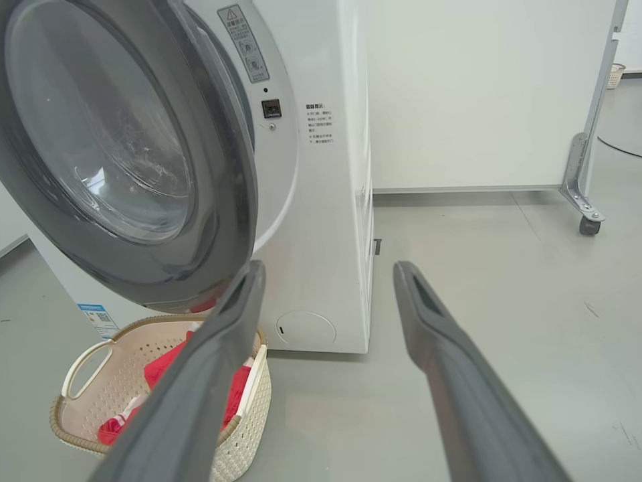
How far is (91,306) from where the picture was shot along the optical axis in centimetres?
63.6

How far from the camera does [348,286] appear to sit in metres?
0.514

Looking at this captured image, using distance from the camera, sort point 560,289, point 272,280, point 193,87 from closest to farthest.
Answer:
1. point 193,87
2. point 272,280
3. point 560,289

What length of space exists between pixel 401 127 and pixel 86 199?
0.796 meters

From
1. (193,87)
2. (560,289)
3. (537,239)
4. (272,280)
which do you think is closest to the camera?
(193,87)

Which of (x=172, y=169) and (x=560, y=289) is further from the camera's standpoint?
(x=560, y=289)

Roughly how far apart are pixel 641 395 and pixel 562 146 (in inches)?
26.73

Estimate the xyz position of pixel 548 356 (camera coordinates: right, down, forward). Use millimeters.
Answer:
(419, 211, 588)

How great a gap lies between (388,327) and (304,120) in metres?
0.469

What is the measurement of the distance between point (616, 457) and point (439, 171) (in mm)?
787

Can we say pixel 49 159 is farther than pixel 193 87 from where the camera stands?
Yes

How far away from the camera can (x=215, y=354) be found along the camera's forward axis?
0.250 feet

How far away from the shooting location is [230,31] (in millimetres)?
369

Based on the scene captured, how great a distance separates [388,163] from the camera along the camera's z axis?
1031mm

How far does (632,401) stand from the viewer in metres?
0.494

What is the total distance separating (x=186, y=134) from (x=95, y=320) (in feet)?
1.855

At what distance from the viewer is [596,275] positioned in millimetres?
756

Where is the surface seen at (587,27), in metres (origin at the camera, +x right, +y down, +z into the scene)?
(0.614, -0.493, 0.766)

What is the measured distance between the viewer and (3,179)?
46.4 centimetres

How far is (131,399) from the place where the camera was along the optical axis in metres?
0.548

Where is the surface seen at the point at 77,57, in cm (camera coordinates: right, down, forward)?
(-29.6, -22.3, 39.8)

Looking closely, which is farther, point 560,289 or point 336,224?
point 560,289

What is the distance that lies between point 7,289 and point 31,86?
0.892 m
